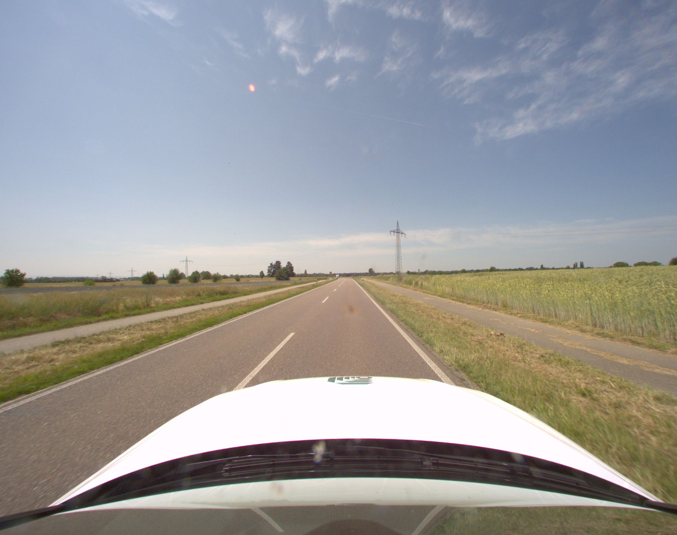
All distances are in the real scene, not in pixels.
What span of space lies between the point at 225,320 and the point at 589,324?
1246 cm

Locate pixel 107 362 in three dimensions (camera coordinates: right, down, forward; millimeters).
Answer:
(-4381, 1789, 5277)

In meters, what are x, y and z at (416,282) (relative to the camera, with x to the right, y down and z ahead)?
(9.86, 1.82, 33.74)

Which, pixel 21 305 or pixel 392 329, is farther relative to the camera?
pixel 21 305

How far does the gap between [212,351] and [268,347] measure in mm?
1134

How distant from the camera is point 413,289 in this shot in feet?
98.7

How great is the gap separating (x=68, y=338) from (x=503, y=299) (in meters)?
17.5

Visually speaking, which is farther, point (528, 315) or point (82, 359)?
point (528, 315)

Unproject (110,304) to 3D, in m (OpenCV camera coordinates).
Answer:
(-11.71, 1.89, 14.33)

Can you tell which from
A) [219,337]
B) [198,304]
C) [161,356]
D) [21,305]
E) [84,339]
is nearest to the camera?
[161,356]

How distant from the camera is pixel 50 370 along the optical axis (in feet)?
16.0

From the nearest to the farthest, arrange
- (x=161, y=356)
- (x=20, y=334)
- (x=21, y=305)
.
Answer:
1. (x=161, y=356)
2. (x=20, y=334)
3. (x=21, y=305)

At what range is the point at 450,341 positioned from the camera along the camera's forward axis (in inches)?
221

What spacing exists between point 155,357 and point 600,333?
11.3 metres

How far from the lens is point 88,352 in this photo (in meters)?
6.72

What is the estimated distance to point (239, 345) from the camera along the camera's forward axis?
608 centimetres

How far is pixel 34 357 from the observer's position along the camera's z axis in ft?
21.1

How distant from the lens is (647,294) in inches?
298

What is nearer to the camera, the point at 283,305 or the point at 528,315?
the point at 528,315

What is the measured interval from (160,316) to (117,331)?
12.9ft

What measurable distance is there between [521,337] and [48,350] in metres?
12.0

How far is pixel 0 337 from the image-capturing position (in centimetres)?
891

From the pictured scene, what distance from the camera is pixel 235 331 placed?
791cm
